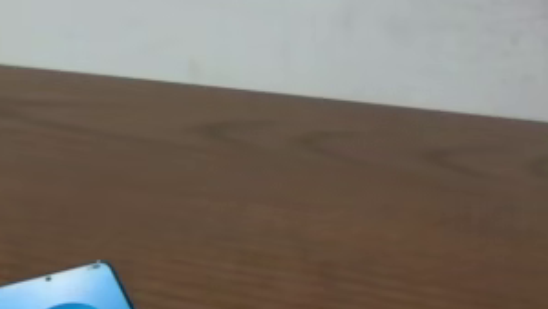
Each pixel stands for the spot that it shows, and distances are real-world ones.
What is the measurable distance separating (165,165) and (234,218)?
0.283 feet

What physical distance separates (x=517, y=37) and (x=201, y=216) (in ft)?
1.232

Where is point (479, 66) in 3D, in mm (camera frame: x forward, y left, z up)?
(618, -201, 86)

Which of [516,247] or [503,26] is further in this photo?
[503,26]

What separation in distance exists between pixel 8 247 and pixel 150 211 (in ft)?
0.326

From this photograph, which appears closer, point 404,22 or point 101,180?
point 101,180

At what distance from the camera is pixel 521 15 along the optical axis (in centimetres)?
59.4

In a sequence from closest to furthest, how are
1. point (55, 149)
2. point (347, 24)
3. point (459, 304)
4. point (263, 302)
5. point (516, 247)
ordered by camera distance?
point (263, 302) < point (459, 304) < point (516, 247) < point (55, 149) < point (347, 24)

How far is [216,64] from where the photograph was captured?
0.612m

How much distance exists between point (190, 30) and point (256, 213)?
0.808 feet

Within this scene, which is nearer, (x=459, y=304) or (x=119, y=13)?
(x=459, y=304)

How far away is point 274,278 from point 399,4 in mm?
331

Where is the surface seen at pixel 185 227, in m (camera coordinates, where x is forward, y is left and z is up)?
(0.401, 0.061, -0.050)

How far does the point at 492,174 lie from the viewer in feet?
1.718

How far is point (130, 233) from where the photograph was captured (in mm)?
389

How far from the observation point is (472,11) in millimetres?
591

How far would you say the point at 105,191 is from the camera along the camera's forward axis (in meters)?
0.427

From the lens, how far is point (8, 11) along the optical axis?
1.914 ft

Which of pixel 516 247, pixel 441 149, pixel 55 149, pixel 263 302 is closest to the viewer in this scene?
pixel 263 302

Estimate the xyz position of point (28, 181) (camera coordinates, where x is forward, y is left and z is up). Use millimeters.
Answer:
(426, 184, -20)

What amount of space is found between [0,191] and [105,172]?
0.078m

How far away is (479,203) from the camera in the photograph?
478 millimetres

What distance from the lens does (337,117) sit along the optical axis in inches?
23.16
